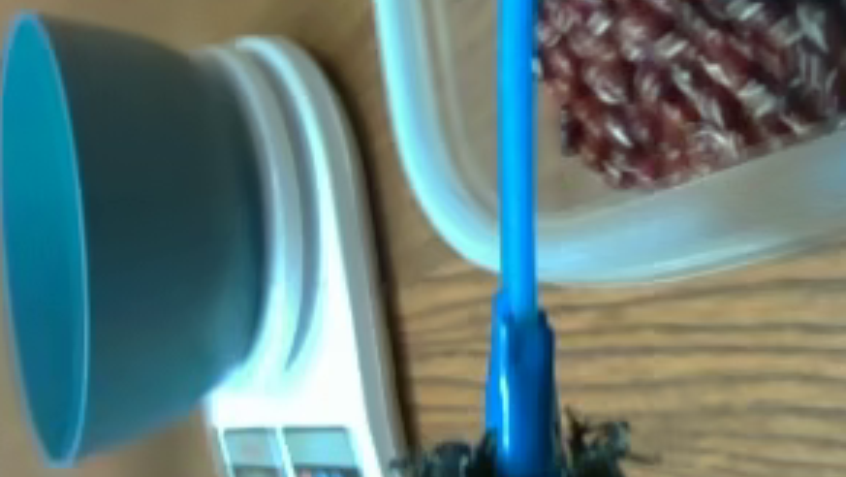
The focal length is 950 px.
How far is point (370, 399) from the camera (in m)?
0.327
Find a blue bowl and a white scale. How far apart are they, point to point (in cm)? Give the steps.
Blue bowl: pixel (132, 239), depth: about 29.0 cm
White scale: pixel (306, 411), depth: about 35.7 cm
Offset in the image plane: about 8.0 cm
Depth offset = 35.7 - 29.0 = 6.7 cm
Distance = sqrt(offset in the image plane^2 + depth offset^2) = sqrt(8.0^2 + 6.7^2) = 10.4 cm
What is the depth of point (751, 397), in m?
0.220
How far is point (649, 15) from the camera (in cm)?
16.9
